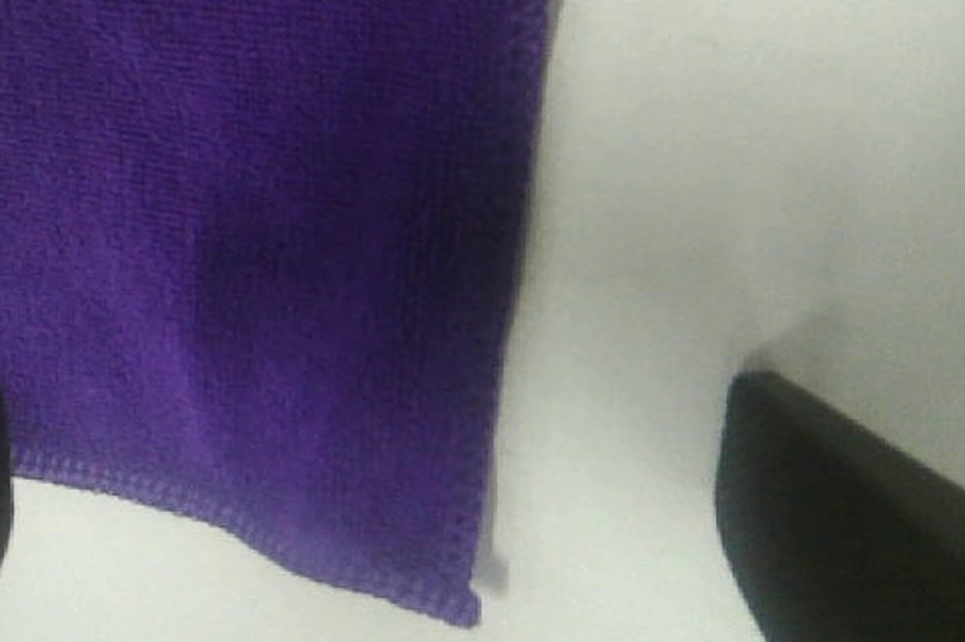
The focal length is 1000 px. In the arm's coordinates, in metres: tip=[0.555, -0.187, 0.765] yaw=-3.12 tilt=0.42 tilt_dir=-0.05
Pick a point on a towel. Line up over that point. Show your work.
Towel: at (133, 51)
Going straight down, the gripper lands at: (427, 366)
Error right in the image ≈ -0.047 m
Error up in the image ≈ 0.041 m
Image right, in the arm's axes = (cos(yaw), sin(yaw)) = (cos(-3.12), sin(-3.12)) = (-1.000, -0.022)
Image up, in the arm's axes = (-sin(yaw), cos(yaw)) = (0.022, -1.000)
Move = error right · image right + error up · image up = -0.047 · (-1.000, -0.022) + 0.041 · (0.022, -1.000) = (0.048, -0.040) m
Goal = tip + move = (0.555, -0.187) + (0.048, -0.040) = (0.603, -0.227) m
Length of the move = √(0.048² + (-0.040)²) = 0.062 m
Lined up to begin with (within 0.02 m)? 0.062 ≥ 0.02, so no
